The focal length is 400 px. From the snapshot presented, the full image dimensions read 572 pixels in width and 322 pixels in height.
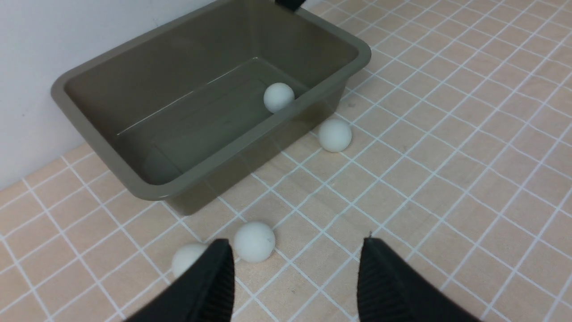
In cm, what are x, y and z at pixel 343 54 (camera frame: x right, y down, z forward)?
(6.8, -13.7, 49.8)

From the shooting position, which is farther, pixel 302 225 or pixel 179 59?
pixel 179 59

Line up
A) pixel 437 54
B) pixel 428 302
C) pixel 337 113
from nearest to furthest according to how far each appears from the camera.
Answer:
pixel 428 302 < pixel 337 113 < pixel 437 54

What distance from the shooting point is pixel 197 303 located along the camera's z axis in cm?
8.1

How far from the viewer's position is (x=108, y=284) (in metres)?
0.382

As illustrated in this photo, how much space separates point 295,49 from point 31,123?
33.6cm

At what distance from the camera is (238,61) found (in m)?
0.586

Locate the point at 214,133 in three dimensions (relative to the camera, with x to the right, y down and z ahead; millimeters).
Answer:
(-93, -42, 514)

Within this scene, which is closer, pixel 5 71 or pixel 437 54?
pixel 5 71

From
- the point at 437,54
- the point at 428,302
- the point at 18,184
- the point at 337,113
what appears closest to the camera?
the point at 428,302

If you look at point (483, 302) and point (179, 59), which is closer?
point (483, 302)

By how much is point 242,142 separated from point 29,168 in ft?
0.944

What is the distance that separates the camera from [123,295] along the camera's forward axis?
0.374 m

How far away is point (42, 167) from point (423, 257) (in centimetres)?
45.0

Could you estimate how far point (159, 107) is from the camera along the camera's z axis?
533mm

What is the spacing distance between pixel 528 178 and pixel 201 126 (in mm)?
402

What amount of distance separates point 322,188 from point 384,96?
19.7 centimetres

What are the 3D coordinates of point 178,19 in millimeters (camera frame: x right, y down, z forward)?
(-135, -181, 500)

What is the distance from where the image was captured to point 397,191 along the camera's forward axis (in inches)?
18.18

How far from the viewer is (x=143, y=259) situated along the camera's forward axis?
0.399 meters

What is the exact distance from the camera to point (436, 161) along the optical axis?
49.4cm

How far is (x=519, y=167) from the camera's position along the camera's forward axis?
1.601 feet

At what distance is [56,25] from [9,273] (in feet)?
0.827
